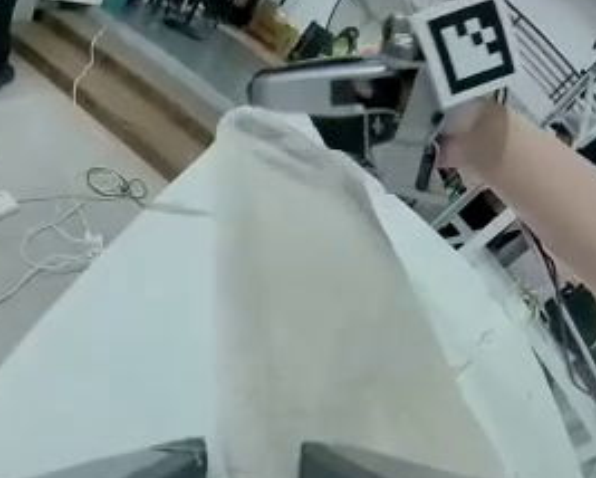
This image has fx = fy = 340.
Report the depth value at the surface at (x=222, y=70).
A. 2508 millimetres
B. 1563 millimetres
A

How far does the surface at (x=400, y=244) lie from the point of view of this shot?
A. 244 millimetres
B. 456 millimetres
B

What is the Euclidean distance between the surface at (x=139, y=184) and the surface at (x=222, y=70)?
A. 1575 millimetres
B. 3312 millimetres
A

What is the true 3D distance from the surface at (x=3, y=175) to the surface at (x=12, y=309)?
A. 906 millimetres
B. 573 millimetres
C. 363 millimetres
B

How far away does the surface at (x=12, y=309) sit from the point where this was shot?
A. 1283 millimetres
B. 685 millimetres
B

